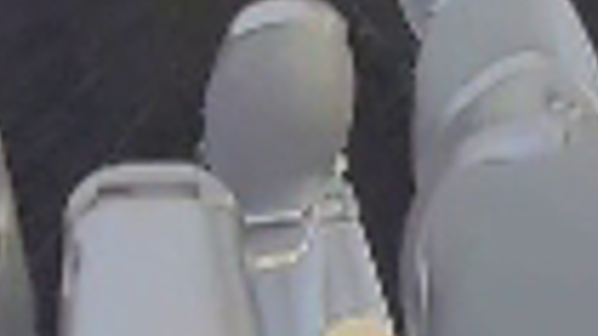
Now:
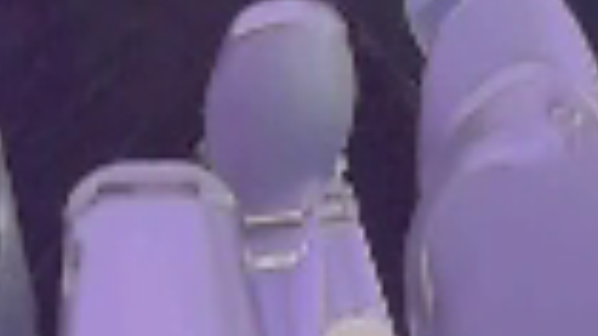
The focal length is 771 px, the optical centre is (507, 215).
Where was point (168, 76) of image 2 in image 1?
[168, 71]
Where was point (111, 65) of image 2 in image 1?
[112, 53]
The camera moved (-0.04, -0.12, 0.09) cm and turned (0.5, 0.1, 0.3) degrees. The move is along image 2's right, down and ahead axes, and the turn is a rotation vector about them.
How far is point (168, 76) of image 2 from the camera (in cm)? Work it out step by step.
In image 1: (168, 71)
Lens distortion: too large to triangulate
Estimated depth ≈ 88.1 cm
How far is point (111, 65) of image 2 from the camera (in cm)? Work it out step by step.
In image 1: (112, 53)
Lens distortion: too large to triangulate
Estimated depth ≈ 82.5 cm
